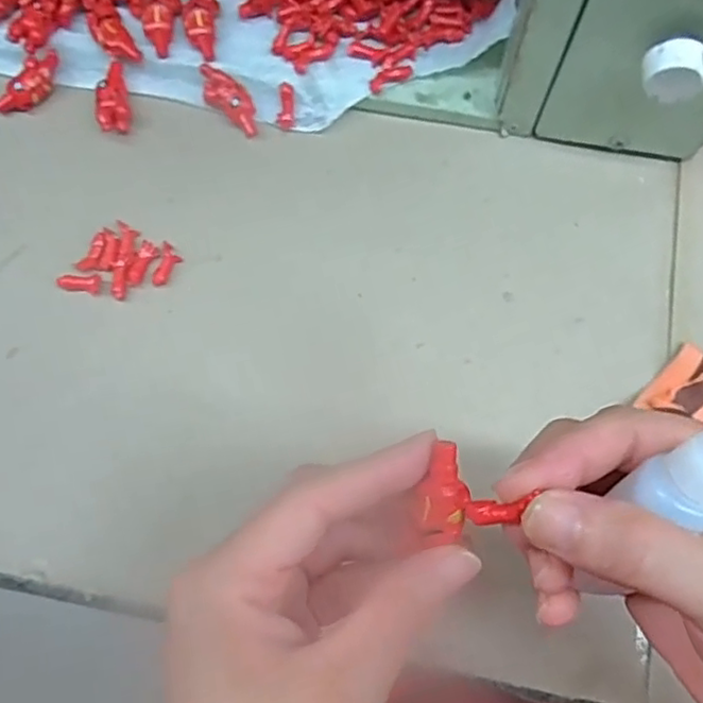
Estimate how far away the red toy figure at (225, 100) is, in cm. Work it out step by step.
Endpoints: (202, 65), (254, 136)
Physical span: about 4.7 cm
Span in pixels = sqrt((254 - 202)^2 + (136 - 65)^2) = 88 px
Focal length: about 670 px
Depth = focal length * physical span / span in pixels = 670 * 4.7 / 88 = 35.8 cm
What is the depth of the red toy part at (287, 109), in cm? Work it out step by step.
Endpoints: (288, 83), (285, 130)
Physical span: about 2.5 cm
Span in pixels = sqrt((288 - 285)^2 + (130 - 83)^2) = 47 px
Depth = focal length * physical span / span in pixels = 670 * 2.5 / 47 = 35.6 cm
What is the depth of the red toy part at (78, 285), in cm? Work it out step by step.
Endpoints: (56, 284), (101, 284)
Physical span: about 2.2 cm
Span in pixels = 101 - 56 = 45 px
Depth = focal length * physical span / span in pixels = 670 * 2.2 / 45 = 32.8 cm
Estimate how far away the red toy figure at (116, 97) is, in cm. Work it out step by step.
Endpoints: (114, 60), (114, 132)
Physical span: about 3.9 cm
Span in pixels = 132 - 60 = 72 px
Depth = focal length * physical span / span in pixels = 670 * 3.9 / 72 = 36.3 cm
